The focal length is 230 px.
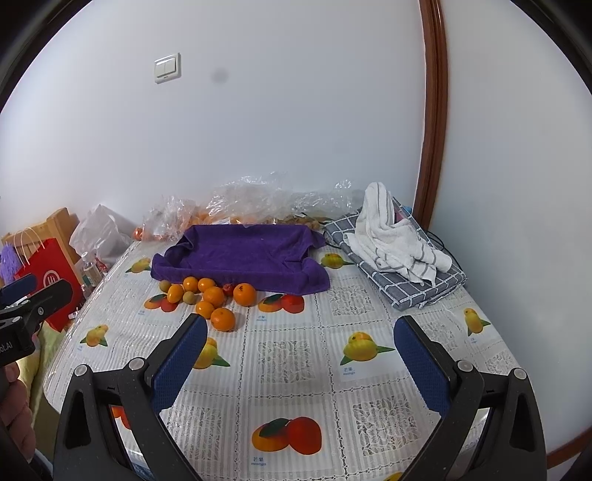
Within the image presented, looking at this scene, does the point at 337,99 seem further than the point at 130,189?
No

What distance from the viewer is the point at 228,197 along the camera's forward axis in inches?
25.20

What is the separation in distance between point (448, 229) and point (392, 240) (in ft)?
0.996

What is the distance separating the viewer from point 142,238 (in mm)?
582

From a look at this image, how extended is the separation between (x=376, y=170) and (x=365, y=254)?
0.330m

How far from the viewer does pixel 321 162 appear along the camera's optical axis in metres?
0.636

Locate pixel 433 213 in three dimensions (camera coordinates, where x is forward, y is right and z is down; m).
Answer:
(0.666, 0.449, -0.131)

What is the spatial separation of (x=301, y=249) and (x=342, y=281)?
120 millimetres

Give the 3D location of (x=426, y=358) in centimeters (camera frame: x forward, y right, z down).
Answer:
(7.4, 5.0, 4.2)

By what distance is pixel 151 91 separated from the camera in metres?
0.454

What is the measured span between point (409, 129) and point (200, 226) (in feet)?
2.274

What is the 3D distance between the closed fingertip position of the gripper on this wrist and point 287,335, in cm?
23.7

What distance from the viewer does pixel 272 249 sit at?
1.792ft

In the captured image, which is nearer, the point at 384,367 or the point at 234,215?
the point at 384,367

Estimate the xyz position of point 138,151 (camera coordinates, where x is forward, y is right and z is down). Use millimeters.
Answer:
(558, -531, -330)

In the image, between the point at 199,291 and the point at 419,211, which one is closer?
the point at 199,291

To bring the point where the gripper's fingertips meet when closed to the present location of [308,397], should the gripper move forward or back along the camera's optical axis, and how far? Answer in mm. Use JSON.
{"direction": "forward", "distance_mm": 124}

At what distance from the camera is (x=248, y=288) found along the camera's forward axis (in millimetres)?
393

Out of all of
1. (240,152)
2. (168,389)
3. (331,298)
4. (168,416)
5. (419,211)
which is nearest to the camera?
(168,389)

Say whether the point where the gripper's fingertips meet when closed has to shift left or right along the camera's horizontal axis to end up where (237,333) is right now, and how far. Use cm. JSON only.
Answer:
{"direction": "left", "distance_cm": 10.2}

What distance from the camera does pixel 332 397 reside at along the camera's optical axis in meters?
0.252

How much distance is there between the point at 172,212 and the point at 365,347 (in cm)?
60.4

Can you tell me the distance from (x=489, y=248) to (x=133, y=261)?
36.44 inches

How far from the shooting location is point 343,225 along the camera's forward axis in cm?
58.1

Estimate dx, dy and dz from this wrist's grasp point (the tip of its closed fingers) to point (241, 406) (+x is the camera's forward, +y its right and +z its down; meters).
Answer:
(0.109, -0.077, 0.162)

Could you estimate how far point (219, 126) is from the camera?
1.820ft

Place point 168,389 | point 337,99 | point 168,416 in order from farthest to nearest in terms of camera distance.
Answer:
point 337,99, point 168,416, point 168,389
